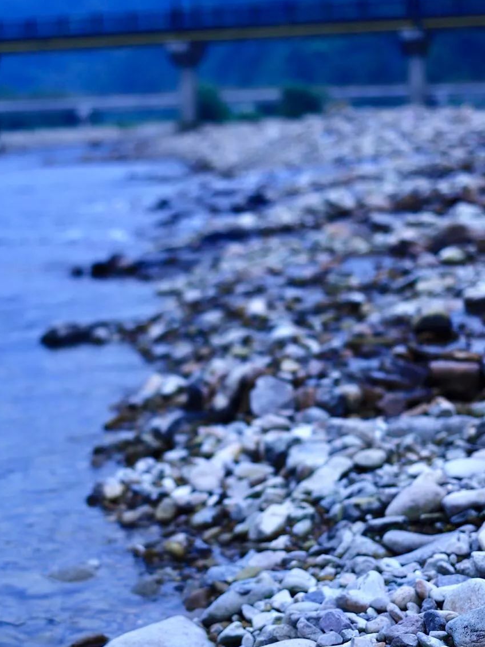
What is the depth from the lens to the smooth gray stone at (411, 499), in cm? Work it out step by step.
Edges: (386, 516), (436, 474)
Physical span across the line of sight: about 28.4 cm
Span in the image = sqrt((436 - 386)^2 + (516 - 474)^2) = 65 px
Focal length: about 1130 px
Distance = focal length * physical span / span in the image = 1130 * 28.4 / 65 = 493.7 cm
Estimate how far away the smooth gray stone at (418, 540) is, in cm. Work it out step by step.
Edges: (383, 534), (449, 539)
Physical span across the line of sight: about 27.0 cm
Span in the image = sqrt((449 - 383)^2 + (539 - 534)^2) = 66 px
Distance = focal length * physical span / span in the image = 1130 * 27.0 / 66 = 462.3 cm
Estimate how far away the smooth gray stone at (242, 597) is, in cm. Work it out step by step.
Edges: (200, 620), (274, 580)
Physical span across the line of sight: about 34.3 cm
Span in the image = sqrt((274 - 200)^2 + (620 - 580)^2) = 84 px
Distance = focal length * physical span / span in the image = 1130 * 34.3 / 84 = 461.4 cm
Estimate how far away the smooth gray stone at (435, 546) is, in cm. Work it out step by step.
Edges: (398, 556), (470, 545)
Physical span across the line of sight: about 28.0 cm
Span in the image = sqrt((470 - 398)^2 + (556 - 545)^2) = 73 px
Distance = focal length * physical span / span in the image = 1130 * 28.0 / 73 = 433.4 cm
